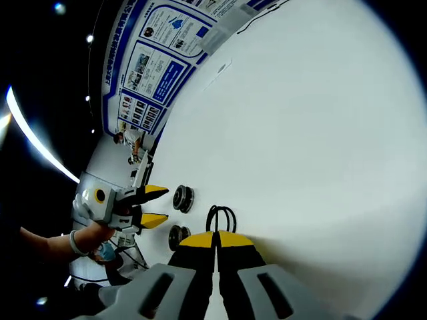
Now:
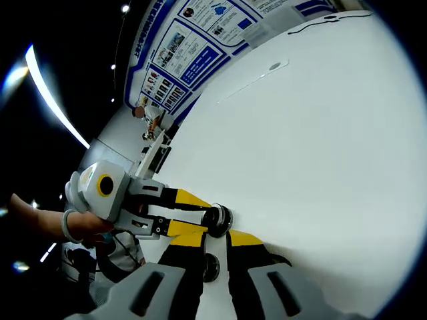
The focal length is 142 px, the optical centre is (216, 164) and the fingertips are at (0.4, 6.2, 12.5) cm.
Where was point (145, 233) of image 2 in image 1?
[127, 226]
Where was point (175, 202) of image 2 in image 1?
[145, 193]
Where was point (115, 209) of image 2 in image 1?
[108, 212]
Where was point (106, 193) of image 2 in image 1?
[101, 200]
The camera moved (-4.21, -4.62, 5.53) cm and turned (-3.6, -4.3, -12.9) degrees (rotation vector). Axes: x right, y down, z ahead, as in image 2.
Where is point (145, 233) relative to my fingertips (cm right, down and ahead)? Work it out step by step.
In image 1: (127, 226)
Lens distortion: too large to triangulate
Depth by eye ≈ 14.5 cm
Right of the camera ≈ -8.8 cm
Down from the camera ≈ 8.6 cm
Offset = (right, down, depth) - fingertips = (-8.8, 8.6, 14.5) - (0.4, 6.2, 12.5) = (-9.2, 2.4, 2.0) cm
Between the fingers? no
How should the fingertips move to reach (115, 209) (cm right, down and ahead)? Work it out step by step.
In image 1: (108, 212)
Lens distortion: too large to triangulate
Depth by eye ≈ 14.5 cm
Right of the camera ≈ -13.2 cm
Down from the camera ≈ 5.8 cm
Offset = (right, down, depth) - fingertips = (-13.2, 5.8, 14.5) - (0.4, 6.2, 12.5) = (-13.6, -0.4, 2.0) cm
Between the fingers? no
